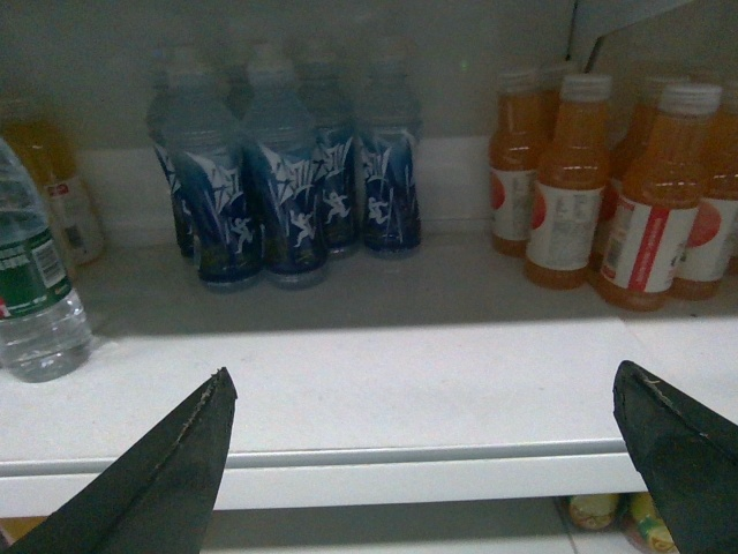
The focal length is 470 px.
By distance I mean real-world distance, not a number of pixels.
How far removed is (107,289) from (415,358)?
350 millimetres

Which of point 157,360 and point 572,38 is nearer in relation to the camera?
point 157,360

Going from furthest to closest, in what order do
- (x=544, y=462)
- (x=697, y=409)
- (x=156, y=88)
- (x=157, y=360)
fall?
(x=156, y=88), (x=157, y=360), (x=544, y=462), (x=697, y=409)

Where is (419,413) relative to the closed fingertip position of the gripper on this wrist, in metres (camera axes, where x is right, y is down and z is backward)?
(0.019, 0.066, -0.231)

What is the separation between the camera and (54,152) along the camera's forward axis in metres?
0.499

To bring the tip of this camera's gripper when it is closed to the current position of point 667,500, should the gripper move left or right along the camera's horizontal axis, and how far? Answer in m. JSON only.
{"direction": "right", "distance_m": 0.045}

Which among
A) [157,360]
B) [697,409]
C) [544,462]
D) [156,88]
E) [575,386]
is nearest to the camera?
[697,409]

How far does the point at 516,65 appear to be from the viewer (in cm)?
51.0

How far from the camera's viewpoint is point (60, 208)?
509mm

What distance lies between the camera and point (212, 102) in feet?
1.374

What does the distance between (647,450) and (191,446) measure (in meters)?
0.085

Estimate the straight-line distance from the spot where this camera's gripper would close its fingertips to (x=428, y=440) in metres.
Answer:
0.225

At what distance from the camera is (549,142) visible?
1.554 ft

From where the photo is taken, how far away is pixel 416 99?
0.475 m

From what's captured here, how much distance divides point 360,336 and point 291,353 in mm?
62

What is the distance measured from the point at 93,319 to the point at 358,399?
0.288 meters

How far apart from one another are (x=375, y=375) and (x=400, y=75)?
294mm

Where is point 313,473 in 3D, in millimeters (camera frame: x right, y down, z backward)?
(-44, 120, -303)

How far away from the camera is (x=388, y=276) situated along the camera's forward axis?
50.7cm

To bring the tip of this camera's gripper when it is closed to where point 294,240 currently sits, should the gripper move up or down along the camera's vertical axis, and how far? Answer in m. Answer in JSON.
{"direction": "up", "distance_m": 0.071}

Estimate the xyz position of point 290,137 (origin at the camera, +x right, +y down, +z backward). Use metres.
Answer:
(-0.082, -0.137, -0.421)

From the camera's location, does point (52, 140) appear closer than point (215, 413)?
No

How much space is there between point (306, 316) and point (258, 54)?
9.32 inches

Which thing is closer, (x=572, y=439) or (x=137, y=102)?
(x=572, y=439)

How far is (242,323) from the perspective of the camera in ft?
1.433

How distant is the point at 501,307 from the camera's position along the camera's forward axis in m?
0.449

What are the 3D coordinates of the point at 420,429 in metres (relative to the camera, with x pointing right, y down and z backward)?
(0.027, 0.096, -0.318)
